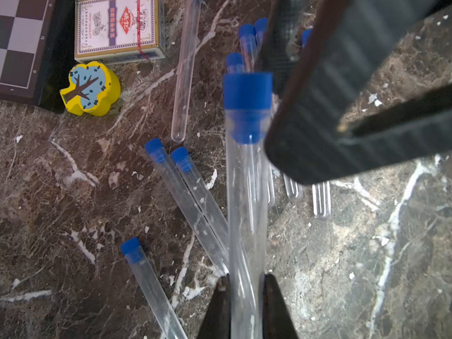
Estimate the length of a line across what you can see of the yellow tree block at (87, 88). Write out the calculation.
Real span ≈ 4.9 cm
Edge pixels: (69, 79), (114, 102)
Span in pixels = √((114 − 69)² + (102 − 79)²) = 51 px
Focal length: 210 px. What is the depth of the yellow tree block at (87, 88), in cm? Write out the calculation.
Depth = focal length × real span / span in pixels = 210 × 4.9 / 51 = 20.2 cm
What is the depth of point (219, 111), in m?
0.212
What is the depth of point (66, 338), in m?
0.210
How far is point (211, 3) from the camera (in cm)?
22.2
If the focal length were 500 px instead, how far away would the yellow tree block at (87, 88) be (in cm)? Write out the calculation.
Depth = focal length × real span / span in pixels = 500 × 4.9 / 51 = 48.0 cm
